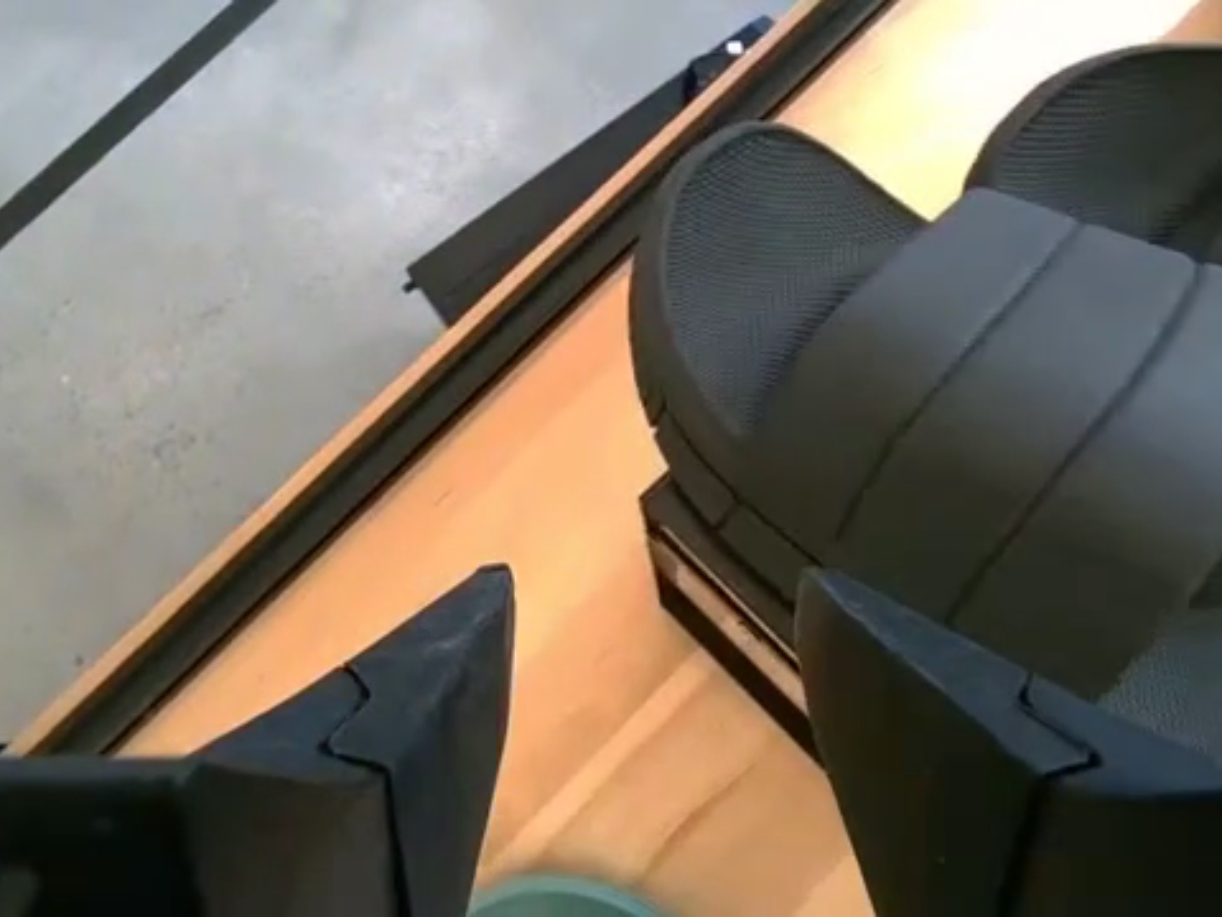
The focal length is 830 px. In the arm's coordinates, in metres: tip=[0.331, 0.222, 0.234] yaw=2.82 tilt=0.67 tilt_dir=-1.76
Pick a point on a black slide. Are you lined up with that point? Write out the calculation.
Black slide: at (981, 398)
Spot straight below the gripper: (676, 697)
Offset right in the picture ≈ 0.055 m
Offset up in the picture ≈ 0.040 m
Picture right, in the arm's axes = (cos(yaw), sin(yaw)) = (cos(2.82), sin(2.82)) = (-0.949, 0.316)
Picture up, in the arm's axes = (-sin(yaw), cos(yaw)) = (-0.316, -0.949)
Move = offset right × picture right + offset up × picture up = 0.055 × (-0.949, 0.316) + 0.040 × (-0.316, -0.949) = (-0.065, -0.021) m
Goal = tip + move = (0.331, 0.222) + (-0.065, -0.021) = (0.266, 0.201) m
Distance to move = √((-0.065)² + (-0.021)²) = 0.068 m
Lined up (within 0.02 m)? 0.068 ≥ 0.02, so no
